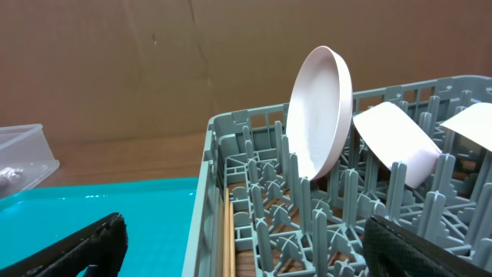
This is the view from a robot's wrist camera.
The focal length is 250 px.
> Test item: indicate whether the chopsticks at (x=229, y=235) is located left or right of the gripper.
left
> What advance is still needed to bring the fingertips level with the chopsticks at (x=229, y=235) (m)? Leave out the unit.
0.15
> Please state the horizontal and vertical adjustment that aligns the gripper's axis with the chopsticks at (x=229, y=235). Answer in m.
0.02 to the left, then 0.16 down
